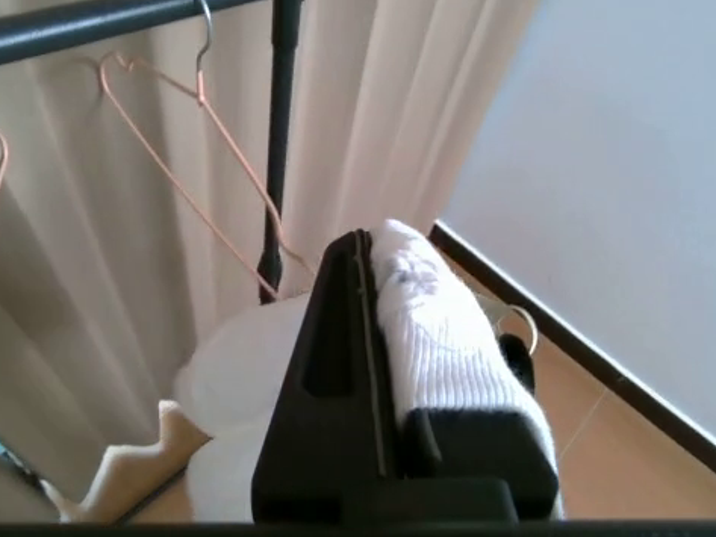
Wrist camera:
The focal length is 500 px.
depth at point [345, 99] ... 0.89 m
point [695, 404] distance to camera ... 1.46 m
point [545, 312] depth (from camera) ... 1.65 m
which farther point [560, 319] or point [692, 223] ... Point [560, 319]
